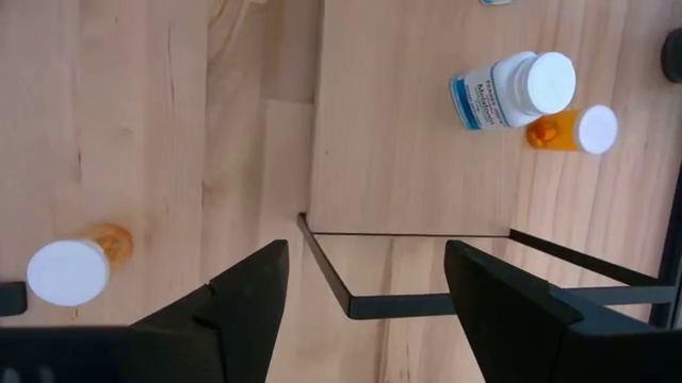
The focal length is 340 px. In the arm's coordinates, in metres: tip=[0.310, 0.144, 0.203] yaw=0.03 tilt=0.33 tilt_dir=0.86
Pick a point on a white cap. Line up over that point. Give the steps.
White cap: pixel (69, 264)
Spot straight below the gripper: (305, 192)
Error right in the picture ≈ -0.153 m
Error up in the picture ≈ -0.038 m
Picture right, in the arm's axes = (cos(yaw), sin(yaw)) = (cos(0.03), sin(0.03)) = (1.000, 0.030)
Picture up, in the arm's axes = (-sin(yaw), cos(yaw)) = (-0.030, 1.000)
Move = error right × picture right + error up × picture up = -0.153 × (1.000, 0.030) + (-0.038) × (-0.030, 1.000) = (-0.152, -0.043) m
Target = tip + move = (0.310, 0.144) + (-0.152, -0.043) = (0.158, 0.101) m
Distance to move = √((-0.152)² + (-0.043)²) = 0.158 m
Lined up before moving (within 0.02 m)? 0.158 ≥ 0.02, so no
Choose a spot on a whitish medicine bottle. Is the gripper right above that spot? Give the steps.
Whitish medicine bottle: pixel (517, 90)
Spot straight below the gripper: (305, 192)
Error right in the picture ≈ 0.132 m
Error up in the picture ≈ 0.074 m
Picture right, in the arm's axes = (cos(yaw), sin(yaw)) = (cos(0.03), sin(0.03)) = (1.000, 0.030)
Picture up, in the arm's axes = (-sin(yaw), cos(yaw)) = (-0.030, 1.000)
Move = error right × picture right + error up × picture up = 0.132 × (1.000, 0.030) + 0.074 × (-0.030, 1.000) = (0.130, 0.078) m
Target = tip + move = (0.310, 0.144) + (0.130, 0.078) = (0.440, 0.222) m
Distance to move = √(0.130² + 0.078²) = 0.152 m
Lined up (within 0.02 m)? 0.152 ≥ 0.02, so no
